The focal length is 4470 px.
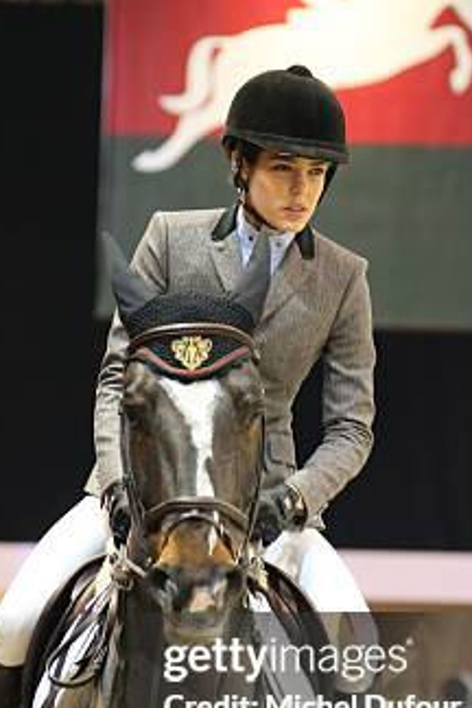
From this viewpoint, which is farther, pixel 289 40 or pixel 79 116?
pixel 79 116

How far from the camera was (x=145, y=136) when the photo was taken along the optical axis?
15.2m

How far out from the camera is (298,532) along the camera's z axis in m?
9.24

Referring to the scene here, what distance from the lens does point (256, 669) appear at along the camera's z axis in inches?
305

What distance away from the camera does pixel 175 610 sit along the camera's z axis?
6.45 meters

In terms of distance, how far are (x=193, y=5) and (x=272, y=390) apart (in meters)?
6.59

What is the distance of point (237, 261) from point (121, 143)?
6.57 m

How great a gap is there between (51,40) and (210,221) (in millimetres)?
21930

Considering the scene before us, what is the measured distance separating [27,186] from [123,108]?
15887mm

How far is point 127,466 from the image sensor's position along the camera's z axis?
699 cm

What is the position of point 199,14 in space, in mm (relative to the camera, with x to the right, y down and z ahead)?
(-124, -1168, 15405)

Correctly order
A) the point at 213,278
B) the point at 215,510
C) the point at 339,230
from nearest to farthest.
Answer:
the point at 215,510 → the point at 213,278 → the point at 339,230

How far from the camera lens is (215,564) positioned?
650cm

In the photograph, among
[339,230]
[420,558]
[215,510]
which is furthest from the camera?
[420,558]

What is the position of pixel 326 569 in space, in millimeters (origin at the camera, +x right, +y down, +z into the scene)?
(186, 442, 9188)

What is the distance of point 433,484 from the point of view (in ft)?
102

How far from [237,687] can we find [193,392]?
36.1 inches

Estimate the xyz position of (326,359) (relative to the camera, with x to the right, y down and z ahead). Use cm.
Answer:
(19, 1, 917)

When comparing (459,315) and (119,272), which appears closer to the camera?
(119,272)

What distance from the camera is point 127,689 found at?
750 cm

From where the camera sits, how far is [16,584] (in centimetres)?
889

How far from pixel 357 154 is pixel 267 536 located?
7.82 meters

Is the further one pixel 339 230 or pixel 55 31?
pixel 55 31
